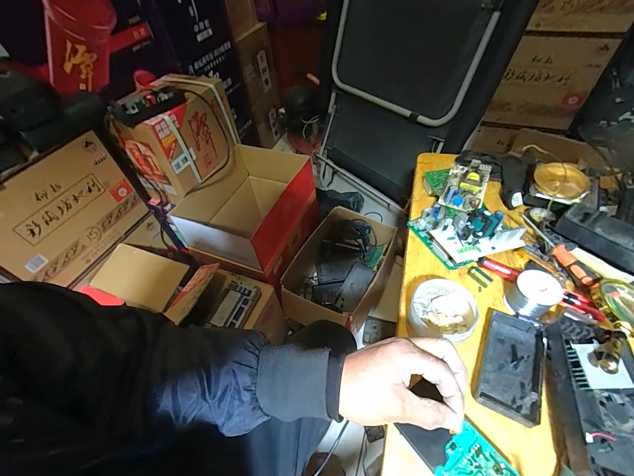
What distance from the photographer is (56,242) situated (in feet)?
2.447

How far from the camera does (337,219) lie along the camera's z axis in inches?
42.00

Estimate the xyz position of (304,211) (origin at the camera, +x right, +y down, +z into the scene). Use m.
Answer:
(-0.042, -0.085, 0.972)

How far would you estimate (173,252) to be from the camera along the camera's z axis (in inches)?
42.46

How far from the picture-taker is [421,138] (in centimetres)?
88.5

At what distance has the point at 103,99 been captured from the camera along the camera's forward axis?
728 millimetres

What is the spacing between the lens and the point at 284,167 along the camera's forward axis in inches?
40.93

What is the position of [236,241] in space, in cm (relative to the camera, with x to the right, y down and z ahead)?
(-21.3, 0.9, 78.6)

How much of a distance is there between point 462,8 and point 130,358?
1.052m

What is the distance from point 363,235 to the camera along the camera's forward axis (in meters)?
1.059

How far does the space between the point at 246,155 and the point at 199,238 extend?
33.7 centimetres

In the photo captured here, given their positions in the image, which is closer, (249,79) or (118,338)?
(118,338)

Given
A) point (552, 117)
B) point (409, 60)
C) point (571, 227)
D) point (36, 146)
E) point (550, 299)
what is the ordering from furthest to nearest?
point (552, 117) > point (409, 60) > point (36, 146) > point (571, 227) > point (550, 299)

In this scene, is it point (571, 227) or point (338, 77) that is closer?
point (571, 227)

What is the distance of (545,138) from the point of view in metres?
1.115

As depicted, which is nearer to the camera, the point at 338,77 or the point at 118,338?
the point at 118,338

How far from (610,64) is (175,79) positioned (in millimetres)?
1320

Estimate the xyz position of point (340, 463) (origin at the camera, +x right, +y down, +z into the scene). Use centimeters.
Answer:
(5.9, 57.3, 75.8)

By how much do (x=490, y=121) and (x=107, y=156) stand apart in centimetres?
131.7

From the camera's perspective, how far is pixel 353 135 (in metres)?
1.107

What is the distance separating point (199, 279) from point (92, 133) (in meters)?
0.443

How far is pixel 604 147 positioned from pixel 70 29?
161.9cm

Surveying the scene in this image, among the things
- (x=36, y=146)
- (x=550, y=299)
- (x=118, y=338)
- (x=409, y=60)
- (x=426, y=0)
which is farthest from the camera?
(x=409, y=60)
